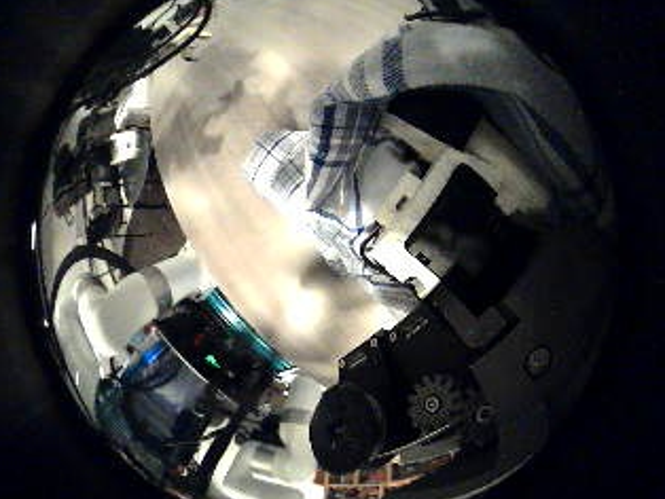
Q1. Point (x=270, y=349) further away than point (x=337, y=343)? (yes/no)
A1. yes

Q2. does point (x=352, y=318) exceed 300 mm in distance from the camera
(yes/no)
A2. no

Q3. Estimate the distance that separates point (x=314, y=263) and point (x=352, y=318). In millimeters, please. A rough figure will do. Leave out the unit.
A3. 103

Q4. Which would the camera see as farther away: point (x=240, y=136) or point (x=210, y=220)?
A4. point (x=210, y=220)

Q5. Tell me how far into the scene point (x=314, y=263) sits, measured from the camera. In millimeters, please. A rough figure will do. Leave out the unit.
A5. 211

